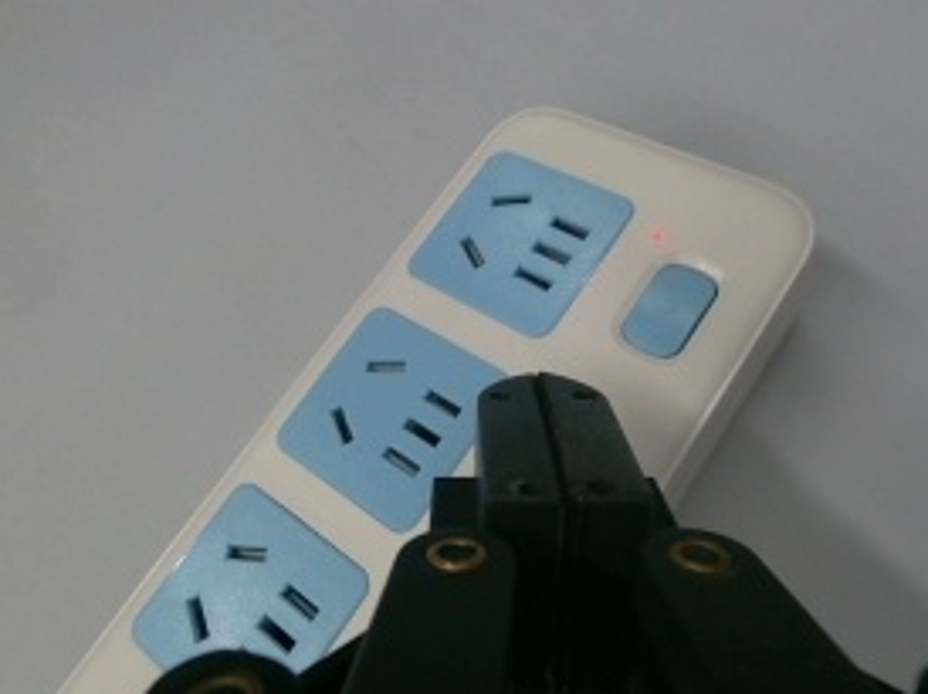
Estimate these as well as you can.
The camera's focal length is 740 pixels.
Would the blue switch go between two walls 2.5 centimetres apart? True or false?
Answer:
True.
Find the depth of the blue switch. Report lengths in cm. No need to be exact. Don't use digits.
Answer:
Thirteen centimetres.
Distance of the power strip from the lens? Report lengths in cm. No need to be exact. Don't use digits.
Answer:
Fourteen centimetres.
